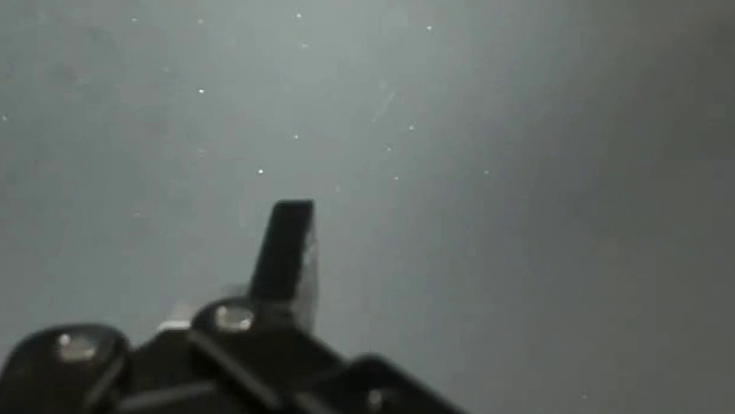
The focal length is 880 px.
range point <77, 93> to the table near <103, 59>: 0.03 m
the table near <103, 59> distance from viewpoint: 0.49 m
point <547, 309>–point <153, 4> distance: 0.29 m
